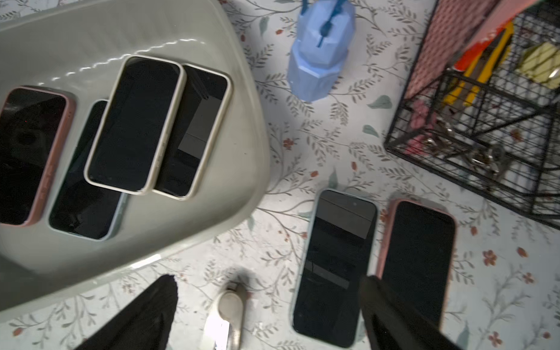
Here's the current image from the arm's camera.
Of the point at <144, 296> and the point at <306, 165>, the camera is closer to the point at <144, 296>.
Of the point at <501, 198> and the point at <335, 20>, the camera is closer to the point at <335, 20>.
The point at <74, 163> and the point at <306, 165> sit about 272 mm from each other.
The distance from the camera to the point at <106, 185> is 220 mm.
